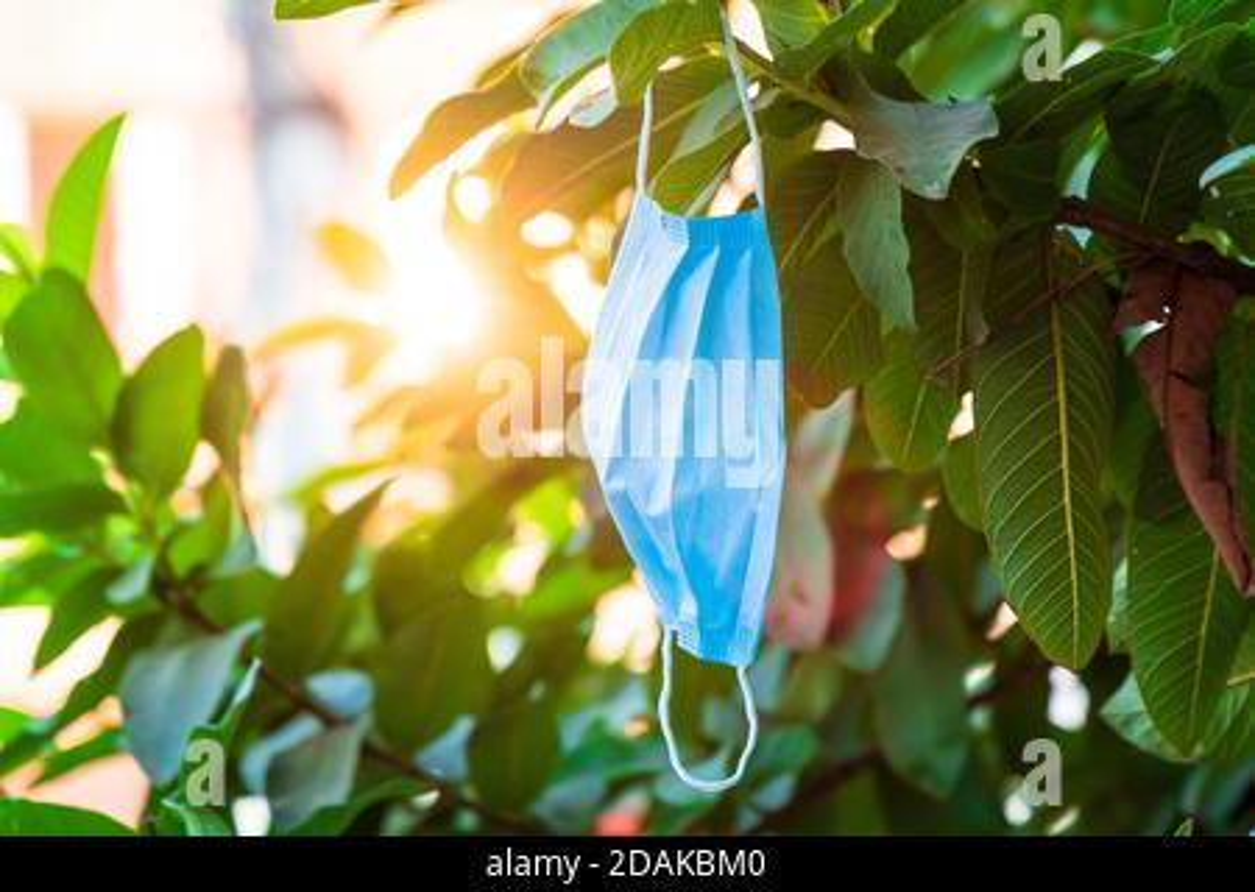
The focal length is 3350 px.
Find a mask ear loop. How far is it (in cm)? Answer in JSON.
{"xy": [670, 734], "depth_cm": 126.6}
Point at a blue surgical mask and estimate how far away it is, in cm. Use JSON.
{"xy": [693, 422], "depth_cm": 119.1}
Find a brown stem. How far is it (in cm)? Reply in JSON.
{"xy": [338, 720], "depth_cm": 169.9}
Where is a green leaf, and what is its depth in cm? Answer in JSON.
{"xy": [1050, 469], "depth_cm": 127.6}
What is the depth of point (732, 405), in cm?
119.2
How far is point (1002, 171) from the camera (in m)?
1.215
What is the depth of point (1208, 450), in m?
1.246
